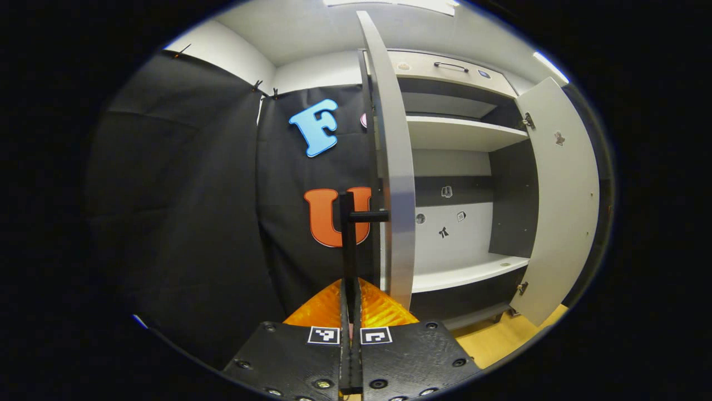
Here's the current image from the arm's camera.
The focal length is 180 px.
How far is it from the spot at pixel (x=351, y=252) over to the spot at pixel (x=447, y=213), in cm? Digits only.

51.6

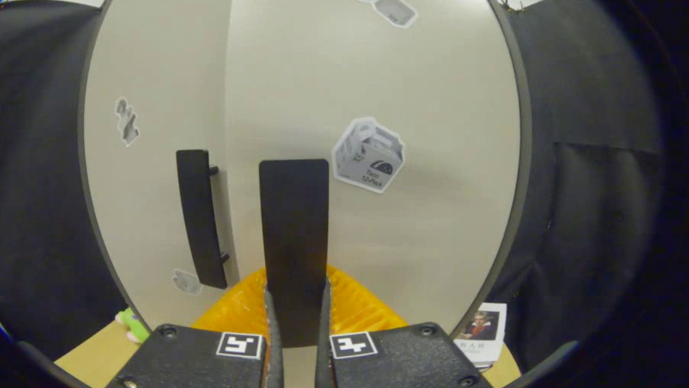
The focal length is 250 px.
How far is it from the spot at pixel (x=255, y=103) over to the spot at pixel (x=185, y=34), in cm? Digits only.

16.1

